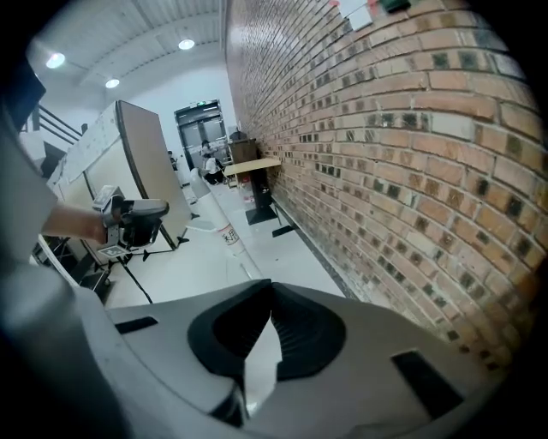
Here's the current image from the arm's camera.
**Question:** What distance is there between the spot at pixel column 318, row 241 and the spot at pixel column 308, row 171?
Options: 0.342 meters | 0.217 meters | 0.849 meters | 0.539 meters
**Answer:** 0.539 meters

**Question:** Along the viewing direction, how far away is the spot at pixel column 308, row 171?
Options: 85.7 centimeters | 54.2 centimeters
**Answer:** 85.7 centimeters

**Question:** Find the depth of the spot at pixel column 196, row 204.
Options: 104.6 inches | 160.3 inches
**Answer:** 104.6 inches

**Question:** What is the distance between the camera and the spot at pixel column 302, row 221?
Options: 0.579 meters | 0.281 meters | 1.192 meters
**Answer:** 1.192 meters

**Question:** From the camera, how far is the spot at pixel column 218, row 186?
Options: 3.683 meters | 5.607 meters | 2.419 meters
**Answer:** 3.683 meters

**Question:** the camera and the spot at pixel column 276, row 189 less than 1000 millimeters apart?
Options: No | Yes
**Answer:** No

